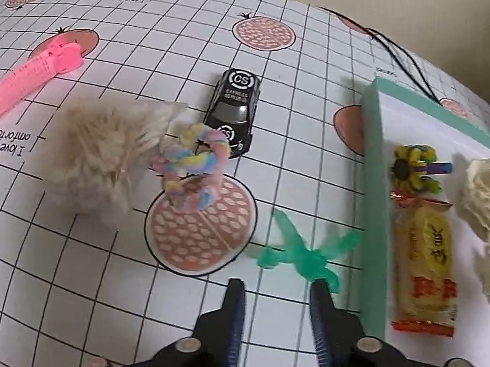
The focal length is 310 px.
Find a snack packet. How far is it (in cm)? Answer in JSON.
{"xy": [426, 291], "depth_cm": 17.1}
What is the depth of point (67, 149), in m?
0.14
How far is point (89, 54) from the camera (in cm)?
20.1
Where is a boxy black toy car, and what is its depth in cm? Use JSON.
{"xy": [233, 105], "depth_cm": 18.5}
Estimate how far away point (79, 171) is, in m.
0.13
